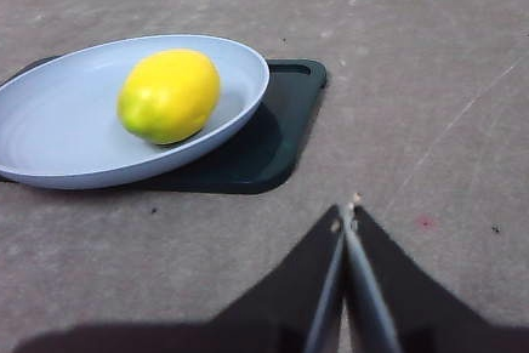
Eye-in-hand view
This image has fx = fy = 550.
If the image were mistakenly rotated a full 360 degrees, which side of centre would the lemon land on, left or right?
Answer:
Left.
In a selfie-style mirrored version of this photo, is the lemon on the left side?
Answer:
No.
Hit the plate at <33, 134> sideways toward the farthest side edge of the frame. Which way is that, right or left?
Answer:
Right.
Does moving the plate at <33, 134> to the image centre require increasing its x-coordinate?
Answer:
Yes.
